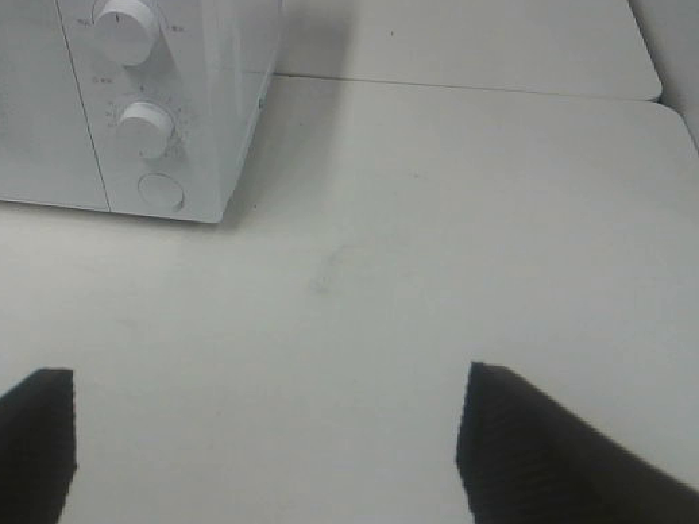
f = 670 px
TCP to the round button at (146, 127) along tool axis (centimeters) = 35.3
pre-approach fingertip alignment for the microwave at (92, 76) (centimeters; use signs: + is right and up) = -11.0, 1.3
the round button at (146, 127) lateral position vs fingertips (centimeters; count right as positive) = -7.4
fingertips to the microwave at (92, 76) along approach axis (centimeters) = 36.4
